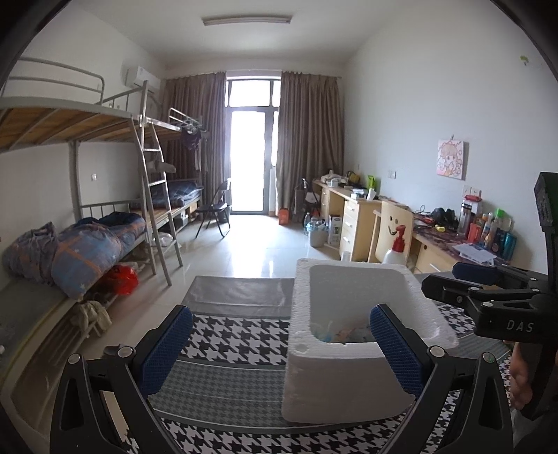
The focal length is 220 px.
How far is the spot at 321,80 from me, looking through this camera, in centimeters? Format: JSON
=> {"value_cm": 303.3}
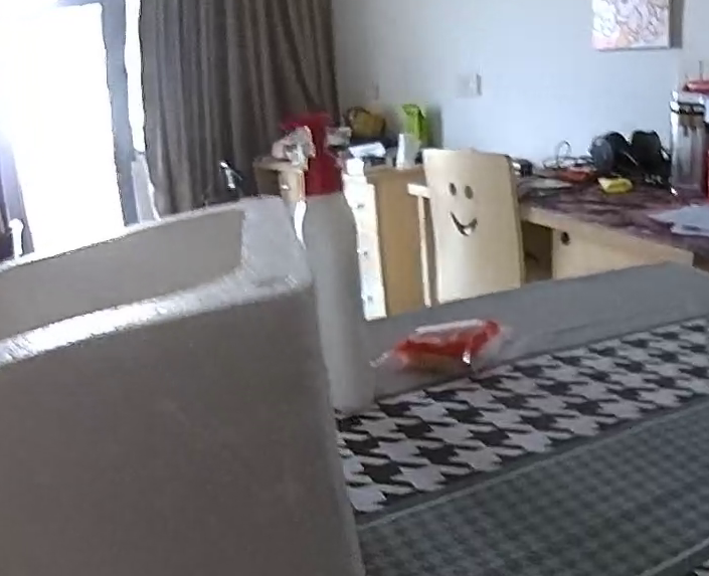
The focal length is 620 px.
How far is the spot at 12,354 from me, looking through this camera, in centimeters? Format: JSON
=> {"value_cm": 12.7}
